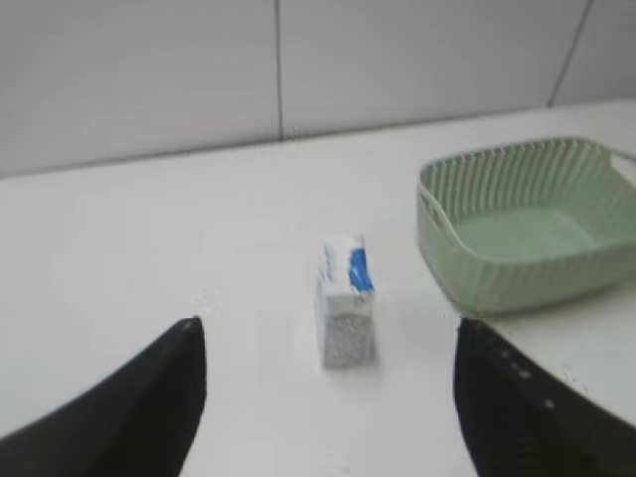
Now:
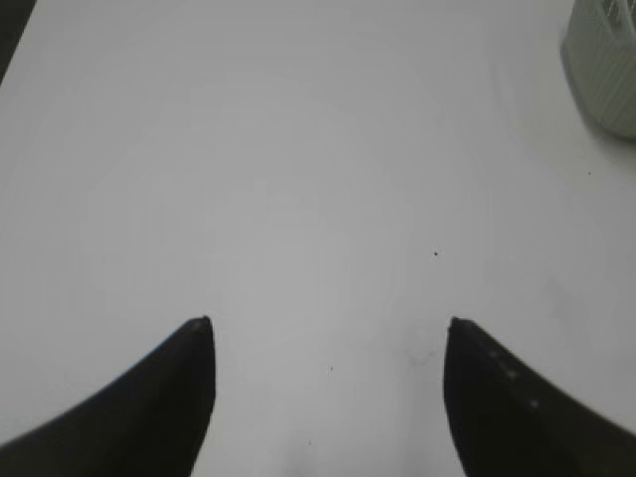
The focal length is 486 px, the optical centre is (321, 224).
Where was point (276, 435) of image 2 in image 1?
out of view
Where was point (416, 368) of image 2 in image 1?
out of view
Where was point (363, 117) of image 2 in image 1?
[258, 332]
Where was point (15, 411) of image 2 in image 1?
out of view
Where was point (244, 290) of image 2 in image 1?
out of view
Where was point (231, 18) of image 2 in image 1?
[121, 259]
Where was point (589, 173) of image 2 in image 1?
hidden
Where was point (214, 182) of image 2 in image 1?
hidden
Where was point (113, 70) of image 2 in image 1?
[2, 334]
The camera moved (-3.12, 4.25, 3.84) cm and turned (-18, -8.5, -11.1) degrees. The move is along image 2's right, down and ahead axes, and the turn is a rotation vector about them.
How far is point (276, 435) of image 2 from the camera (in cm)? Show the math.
In image 1: out of view, so can't triangulate
Depth by eye ~ 30.9 cm
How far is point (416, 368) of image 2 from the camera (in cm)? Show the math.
In image 1: out of view, so can't triangulate
Depth by eye ~ 32.8 cm
